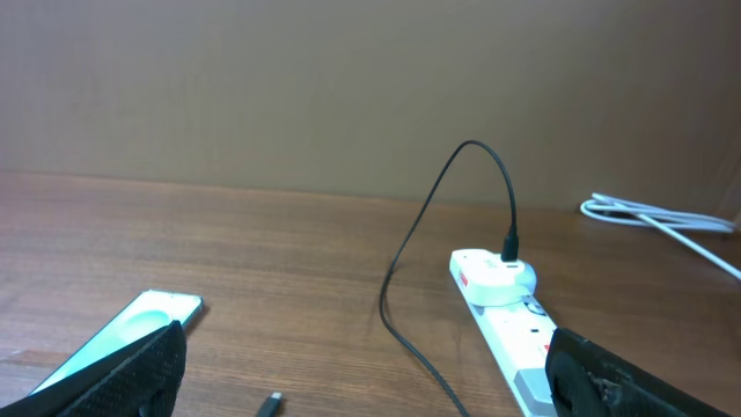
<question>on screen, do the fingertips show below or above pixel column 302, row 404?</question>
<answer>Above.</answer>
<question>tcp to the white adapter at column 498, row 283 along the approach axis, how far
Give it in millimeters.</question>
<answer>221 millimeters.</answer>
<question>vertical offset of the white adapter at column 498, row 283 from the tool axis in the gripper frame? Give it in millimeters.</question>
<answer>141 millimeters down.</answer>
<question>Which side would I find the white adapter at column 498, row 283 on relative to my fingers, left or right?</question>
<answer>Right.</answer>
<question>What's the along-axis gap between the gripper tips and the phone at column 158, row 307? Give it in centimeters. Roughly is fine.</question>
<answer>22 centimeters.</answer>
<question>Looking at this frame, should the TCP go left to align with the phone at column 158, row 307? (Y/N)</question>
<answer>Y.</answer>
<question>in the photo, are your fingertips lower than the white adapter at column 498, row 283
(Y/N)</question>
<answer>Y.</answer>
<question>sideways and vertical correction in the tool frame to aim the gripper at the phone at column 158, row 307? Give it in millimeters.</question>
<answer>204 millimeters left, then 168 millimeters down.</answer>
